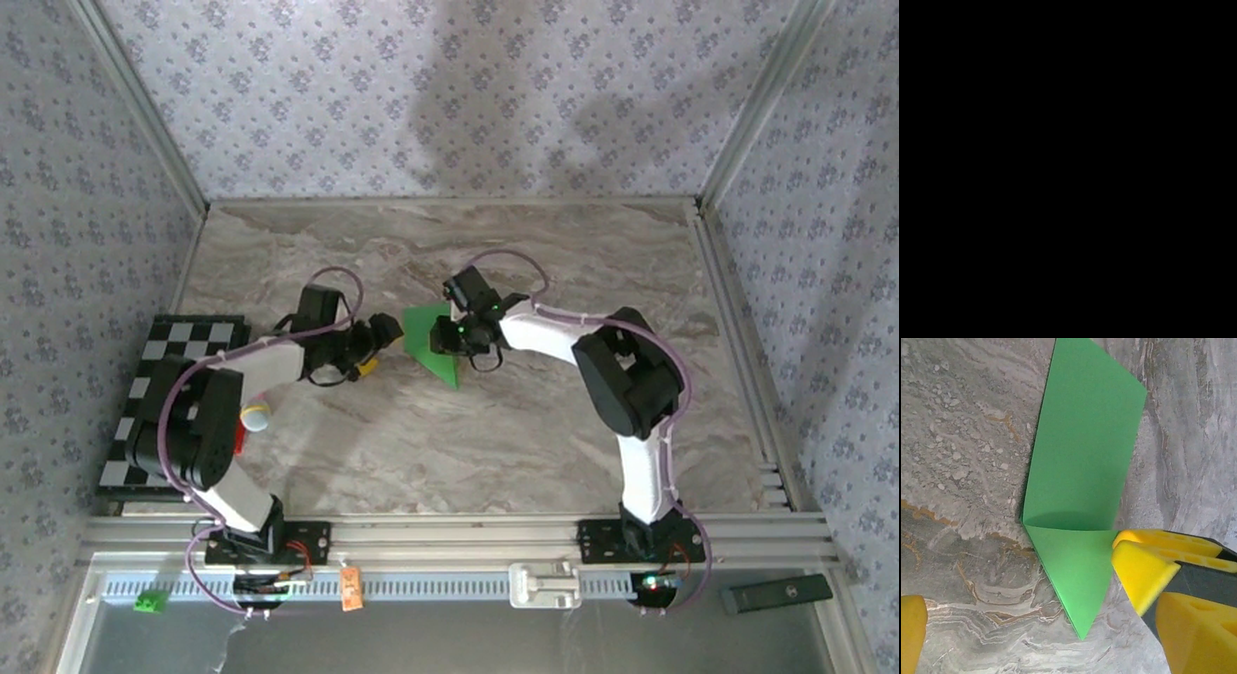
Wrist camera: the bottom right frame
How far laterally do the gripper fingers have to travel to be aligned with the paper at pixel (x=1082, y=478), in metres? That's 0.026 metres right.
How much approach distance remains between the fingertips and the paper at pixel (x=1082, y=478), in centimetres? Still 9.2 centimetres.
